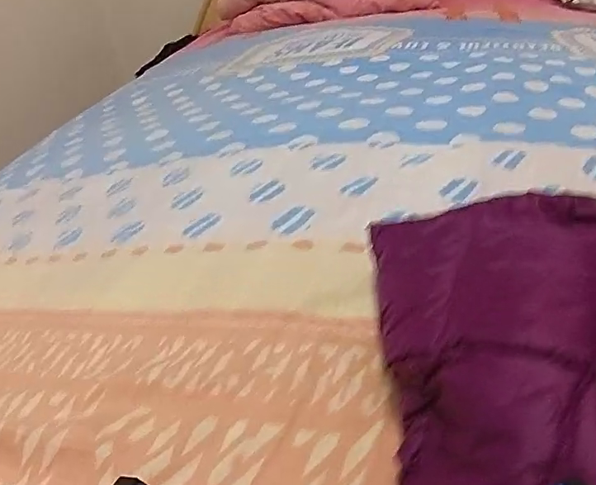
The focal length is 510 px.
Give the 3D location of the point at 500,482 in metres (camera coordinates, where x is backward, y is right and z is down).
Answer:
(-0.128, 0.059, 0.069)

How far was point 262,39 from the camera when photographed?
1073 millimetres

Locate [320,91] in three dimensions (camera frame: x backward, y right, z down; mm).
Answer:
(-621, 25, -191)

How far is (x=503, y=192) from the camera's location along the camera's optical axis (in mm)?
336

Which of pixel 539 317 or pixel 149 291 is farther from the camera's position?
pixel 149 291

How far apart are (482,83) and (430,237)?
0.416m

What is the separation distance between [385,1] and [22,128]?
51.21 inches

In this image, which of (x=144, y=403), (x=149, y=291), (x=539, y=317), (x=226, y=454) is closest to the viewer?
(x=539, y=317)

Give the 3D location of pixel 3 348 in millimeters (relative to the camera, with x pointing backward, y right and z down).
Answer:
(-304, -206, 63)

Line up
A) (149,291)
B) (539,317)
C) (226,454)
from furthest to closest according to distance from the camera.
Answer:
1. (149,291)
2. (226,454)
3. (539,317)

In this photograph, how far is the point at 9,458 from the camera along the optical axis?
0.218 metres

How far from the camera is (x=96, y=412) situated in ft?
0.772

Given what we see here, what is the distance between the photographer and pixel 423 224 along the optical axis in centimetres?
23.7

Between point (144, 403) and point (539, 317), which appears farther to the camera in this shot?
point (144, 403)

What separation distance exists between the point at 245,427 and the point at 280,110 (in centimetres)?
43.8

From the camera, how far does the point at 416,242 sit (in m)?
0.227

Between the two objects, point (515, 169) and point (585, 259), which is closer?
point (585, 259)

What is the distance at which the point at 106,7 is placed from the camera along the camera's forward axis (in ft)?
6.206

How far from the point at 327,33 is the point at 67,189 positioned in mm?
671

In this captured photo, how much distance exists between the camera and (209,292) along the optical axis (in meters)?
0.304

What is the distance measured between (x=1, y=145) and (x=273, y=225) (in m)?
1.612

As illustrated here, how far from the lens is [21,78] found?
159.2cm

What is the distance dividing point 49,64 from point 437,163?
1823mm
